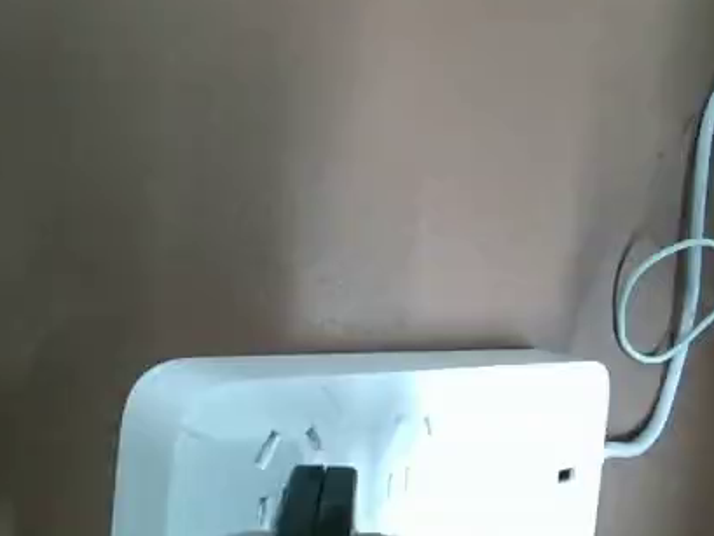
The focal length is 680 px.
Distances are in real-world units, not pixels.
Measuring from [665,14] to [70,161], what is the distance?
1.000 feet

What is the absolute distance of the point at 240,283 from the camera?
17.8 cm

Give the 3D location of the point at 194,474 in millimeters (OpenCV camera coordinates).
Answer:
(-34, 43, 139)

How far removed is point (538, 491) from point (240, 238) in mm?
135

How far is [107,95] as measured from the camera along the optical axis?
151 mm

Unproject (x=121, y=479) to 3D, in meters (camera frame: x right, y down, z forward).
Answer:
(-0.053, 0.047, 0.150)

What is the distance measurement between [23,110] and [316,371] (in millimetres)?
86

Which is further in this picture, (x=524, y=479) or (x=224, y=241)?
(x=524, y=479)

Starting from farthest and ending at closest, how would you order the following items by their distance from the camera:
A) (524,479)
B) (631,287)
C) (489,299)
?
1. (631,287)
2. (489,299)
3. (524,479)

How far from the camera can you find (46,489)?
147 mm

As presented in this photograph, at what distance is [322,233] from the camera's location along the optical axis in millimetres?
195

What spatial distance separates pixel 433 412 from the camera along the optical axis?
0.189 meters

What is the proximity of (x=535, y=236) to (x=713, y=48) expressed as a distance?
0.201 meters

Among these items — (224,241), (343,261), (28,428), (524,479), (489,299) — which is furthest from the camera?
(489,299)

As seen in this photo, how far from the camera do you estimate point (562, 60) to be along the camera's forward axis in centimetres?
27.5

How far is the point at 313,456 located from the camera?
160mm

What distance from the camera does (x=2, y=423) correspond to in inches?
5.51

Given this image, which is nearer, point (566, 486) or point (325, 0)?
point (325, 0)

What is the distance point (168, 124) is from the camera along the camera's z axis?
0.529ft

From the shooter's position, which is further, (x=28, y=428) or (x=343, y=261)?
(x=343, y=261)

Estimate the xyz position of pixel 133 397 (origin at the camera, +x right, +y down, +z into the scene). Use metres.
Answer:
(-0.051, 0.029, 0.153)

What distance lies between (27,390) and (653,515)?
343 millimetres

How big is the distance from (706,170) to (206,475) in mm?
337
